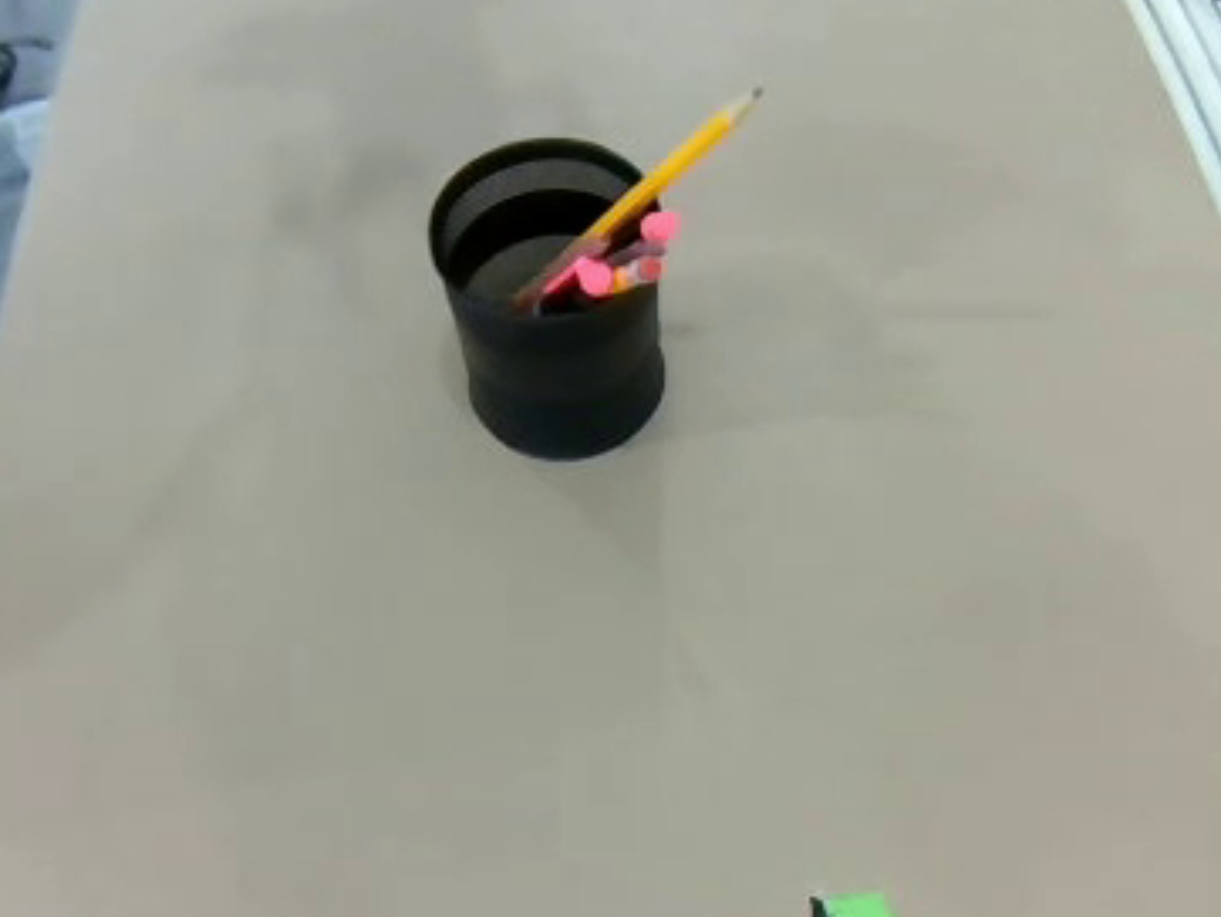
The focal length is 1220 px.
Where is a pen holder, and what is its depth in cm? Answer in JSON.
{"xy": [561, 386], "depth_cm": 44.3}
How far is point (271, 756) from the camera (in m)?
0.468
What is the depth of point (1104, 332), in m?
0.475
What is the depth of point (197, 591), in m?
0.498
